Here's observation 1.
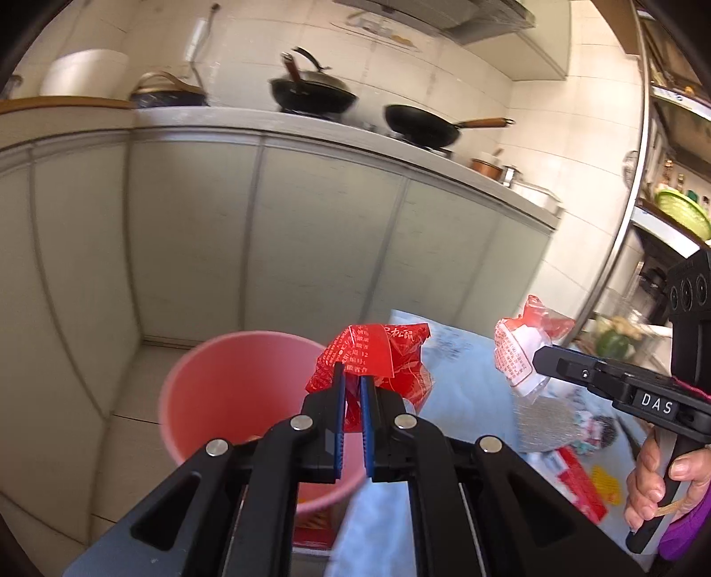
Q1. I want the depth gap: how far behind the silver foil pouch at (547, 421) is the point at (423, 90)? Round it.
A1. 0.69 meters

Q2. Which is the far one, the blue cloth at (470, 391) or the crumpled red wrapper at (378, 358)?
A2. the blue cloth

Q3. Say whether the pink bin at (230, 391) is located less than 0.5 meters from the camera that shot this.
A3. yes

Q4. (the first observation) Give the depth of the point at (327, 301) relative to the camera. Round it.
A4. 0.86 meters

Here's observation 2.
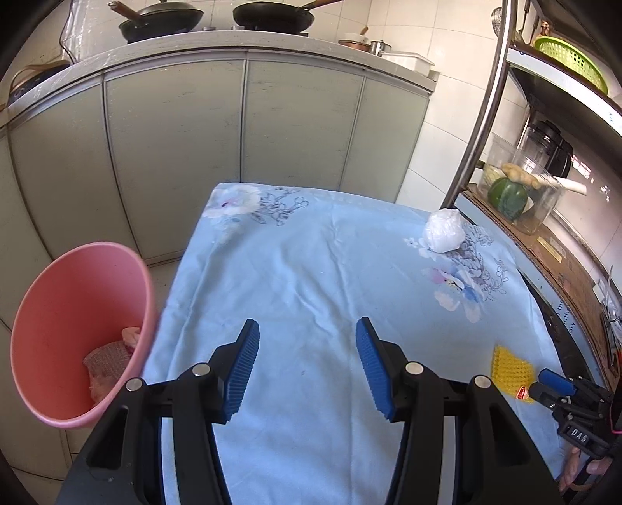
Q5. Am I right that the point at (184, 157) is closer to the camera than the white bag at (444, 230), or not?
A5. no

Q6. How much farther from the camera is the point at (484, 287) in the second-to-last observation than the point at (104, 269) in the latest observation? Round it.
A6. 0.77 meters

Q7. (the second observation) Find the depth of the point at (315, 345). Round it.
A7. 0.19 meters

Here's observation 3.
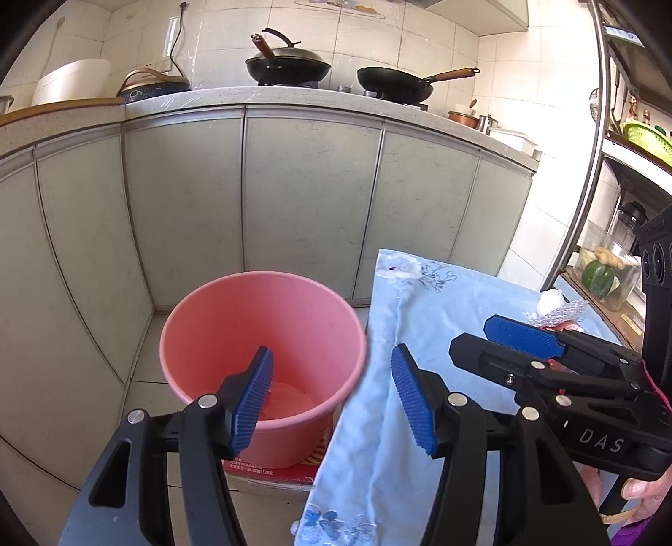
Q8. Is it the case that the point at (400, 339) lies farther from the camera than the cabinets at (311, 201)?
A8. no

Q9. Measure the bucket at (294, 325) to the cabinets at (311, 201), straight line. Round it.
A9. 0.48 meters

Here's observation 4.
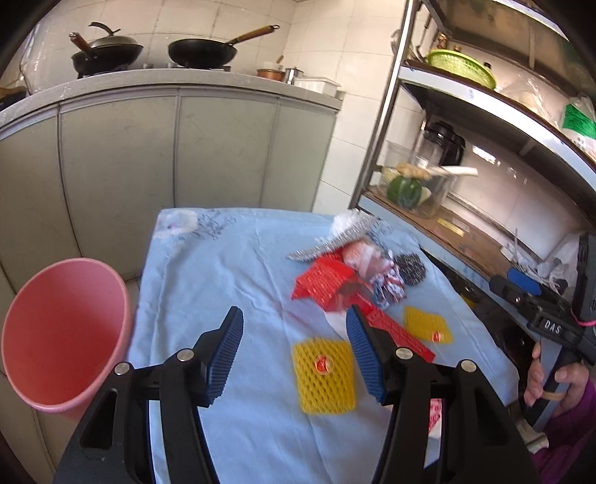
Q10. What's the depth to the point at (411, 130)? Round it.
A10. 0.77 meters

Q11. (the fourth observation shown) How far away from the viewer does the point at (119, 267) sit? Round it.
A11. 0.68 meters

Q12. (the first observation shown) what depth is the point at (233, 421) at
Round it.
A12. 0.34 meters

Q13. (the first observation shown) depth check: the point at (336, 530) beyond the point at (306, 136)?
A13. no

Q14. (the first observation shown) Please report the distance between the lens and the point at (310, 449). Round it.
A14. 0.07 meters

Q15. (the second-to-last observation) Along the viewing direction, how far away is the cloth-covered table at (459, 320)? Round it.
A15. 0.34 meters

